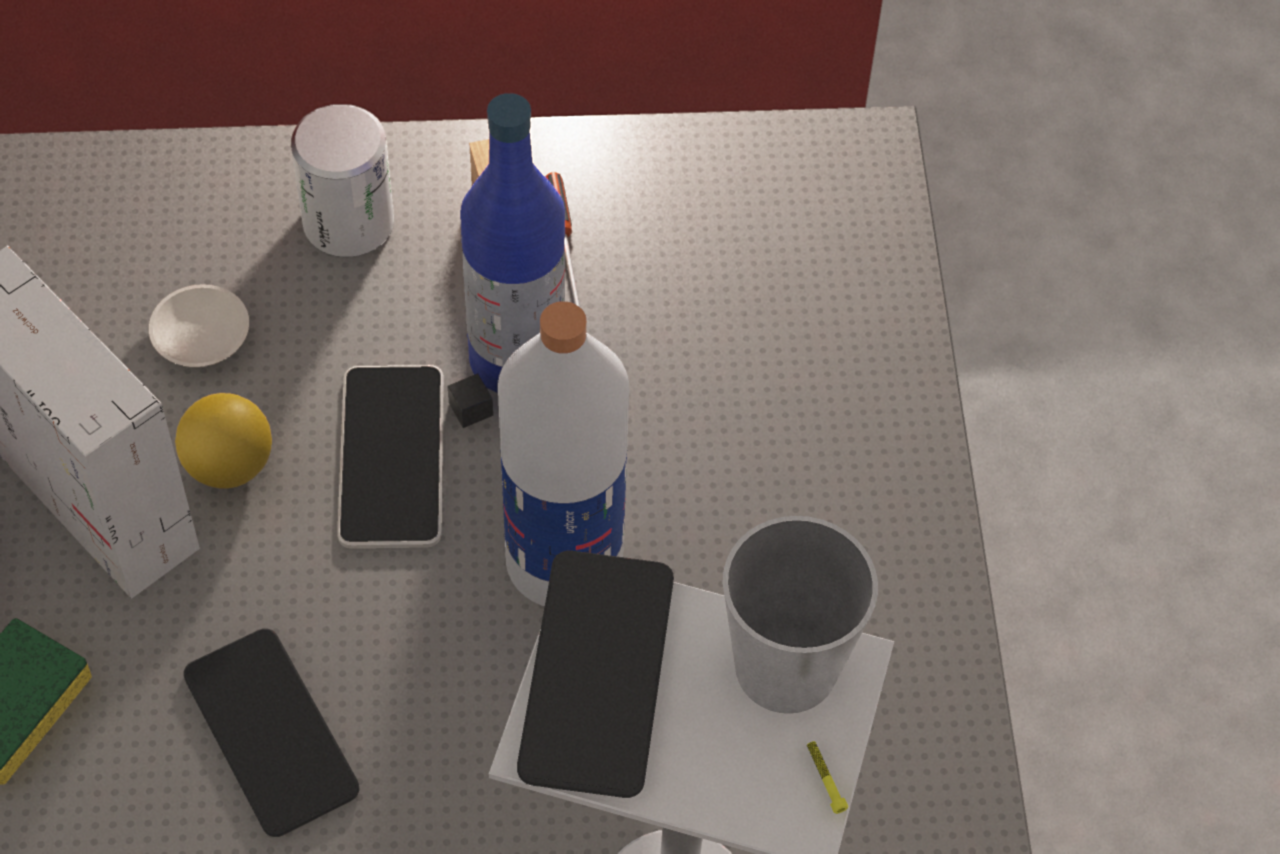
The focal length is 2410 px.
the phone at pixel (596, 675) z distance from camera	1.4 metres.
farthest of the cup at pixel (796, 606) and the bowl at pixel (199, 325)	The bowl.
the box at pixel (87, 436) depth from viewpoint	1.6 metres.
